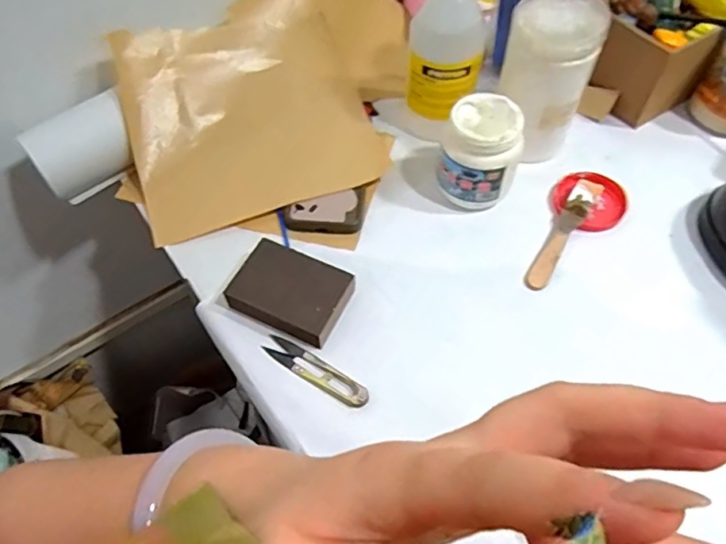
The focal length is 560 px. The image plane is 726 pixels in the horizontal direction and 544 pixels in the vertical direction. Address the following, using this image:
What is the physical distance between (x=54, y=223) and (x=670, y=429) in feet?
2.316

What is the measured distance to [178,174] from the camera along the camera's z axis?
1.887 feet

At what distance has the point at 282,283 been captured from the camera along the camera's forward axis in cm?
50.0

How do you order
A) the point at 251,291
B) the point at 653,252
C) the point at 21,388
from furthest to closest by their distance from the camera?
the point at 21,388
the point at 653,252
the point at 251,291

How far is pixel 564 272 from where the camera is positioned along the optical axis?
0.525 meters

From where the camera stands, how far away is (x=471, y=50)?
551 mm

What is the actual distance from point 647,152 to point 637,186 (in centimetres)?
5.5

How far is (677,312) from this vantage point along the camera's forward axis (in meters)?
0.508

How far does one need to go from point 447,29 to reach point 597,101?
0.715 ft

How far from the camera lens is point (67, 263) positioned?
752 millimetres

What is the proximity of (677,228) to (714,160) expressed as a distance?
11.1 centimetres

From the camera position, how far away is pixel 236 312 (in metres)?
0.510

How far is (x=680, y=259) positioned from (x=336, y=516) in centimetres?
49.2

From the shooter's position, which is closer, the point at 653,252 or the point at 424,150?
the point at 653,252

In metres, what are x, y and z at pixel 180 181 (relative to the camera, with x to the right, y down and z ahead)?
(-0.186, -0.092, 0.576)

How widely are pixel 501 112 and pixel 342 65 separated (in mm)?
217

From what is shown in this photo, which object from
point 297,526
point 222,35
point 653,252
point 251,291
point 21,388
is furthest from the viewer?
point 21,388

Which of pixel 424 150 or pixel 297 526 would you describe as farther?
pixel 424 150

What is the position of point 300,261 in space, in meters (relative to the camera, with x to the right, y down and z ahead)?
(-0.057, -0.010, 0.513)

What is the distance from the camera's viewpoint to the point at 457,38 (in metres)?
0.543

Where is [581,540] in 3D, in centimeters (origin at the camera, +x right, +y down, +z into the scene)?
(4.3, 5.3, 11.0)

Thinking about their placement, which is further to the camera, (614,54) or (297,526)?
(614,54)

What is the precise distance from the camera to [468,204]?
572 mm
